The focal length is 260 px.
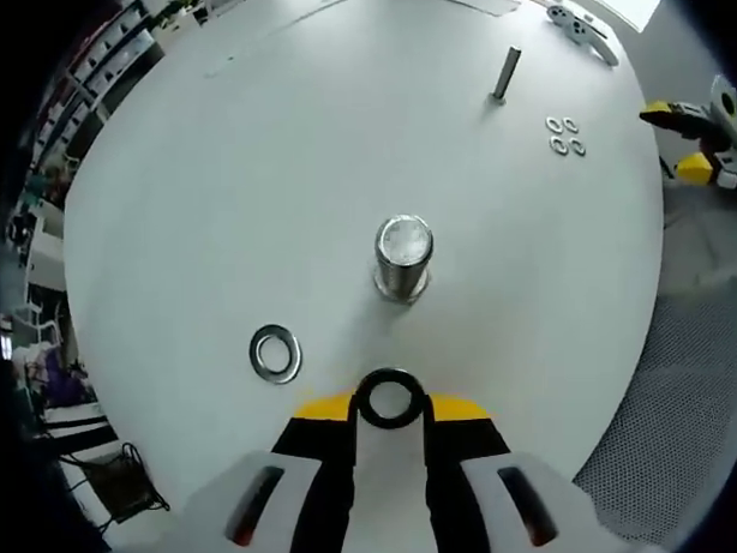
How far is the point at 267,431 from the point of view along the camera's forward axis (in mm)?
137

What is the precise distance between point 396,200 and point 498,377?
12.6cm

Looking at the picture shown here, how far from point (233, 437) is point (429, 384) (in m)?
0.14

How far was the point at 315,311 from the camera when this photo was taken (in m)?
0.15

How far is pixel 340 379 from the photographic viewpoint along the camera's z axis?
0.14 meters

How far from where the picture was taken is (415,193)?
0.15 m

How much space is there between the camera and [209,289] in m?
0.16

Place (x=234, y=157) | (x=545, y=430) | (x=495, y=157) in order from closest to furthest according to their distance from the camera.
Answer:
(x=545, y=430) → (x=495, y=157) → (x=234, y=157)

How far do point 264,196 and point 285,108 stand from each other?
94mm

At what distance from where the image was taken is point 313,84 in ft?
0.61

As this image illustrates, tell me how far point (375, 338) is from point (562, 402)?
5.43 inches

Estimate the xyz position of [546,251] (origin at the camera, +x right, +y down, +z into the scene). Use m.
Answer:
(0.118, -0.018, 0.139)

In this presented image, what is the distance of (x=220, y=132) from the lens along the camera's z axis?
7.43 inches

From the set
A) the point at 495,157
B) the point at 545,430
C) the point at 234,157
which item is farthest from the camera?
the point at 234,157

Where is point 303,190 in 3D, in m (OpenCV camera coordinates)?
(-0.045, -0.059, 0.163)

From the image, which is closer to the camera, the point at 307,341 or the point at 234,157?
the point at 307,341

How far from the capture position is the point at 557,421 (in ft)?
0.38

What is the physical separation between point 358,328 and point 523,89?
273mm

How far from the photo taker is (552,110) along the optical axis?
161mm

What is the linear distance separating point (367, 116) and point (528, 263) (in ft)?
0.52

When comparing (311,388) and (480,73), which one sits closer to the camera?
(311,388)

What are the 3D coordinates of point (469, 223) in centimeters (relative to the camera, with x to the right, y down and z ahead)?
(6.3, -3.3, 14.8)

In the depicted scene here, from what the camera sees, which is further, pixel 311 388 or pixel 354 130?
pixel 354 130
